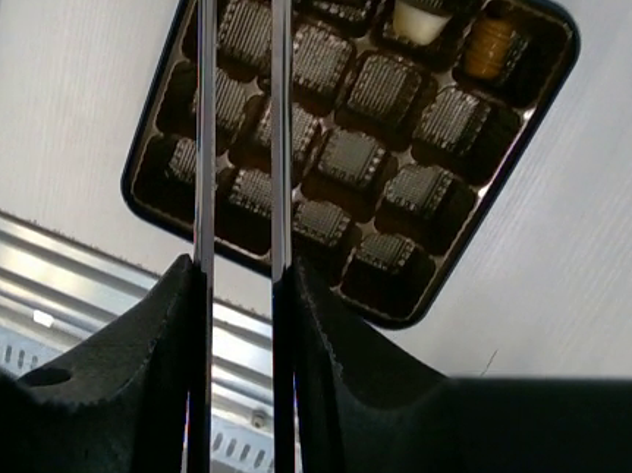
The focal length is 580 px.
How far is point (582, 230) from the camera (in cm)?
33.2
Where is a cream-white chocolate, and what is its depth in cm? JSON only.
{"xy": [420, 27], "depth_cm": 28.5}
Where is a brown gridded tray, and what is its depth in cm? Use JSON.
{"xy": [409, 133], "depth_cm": 30.6}
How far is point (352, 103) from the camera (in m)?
0.329
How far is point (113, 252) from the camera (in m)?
0.399
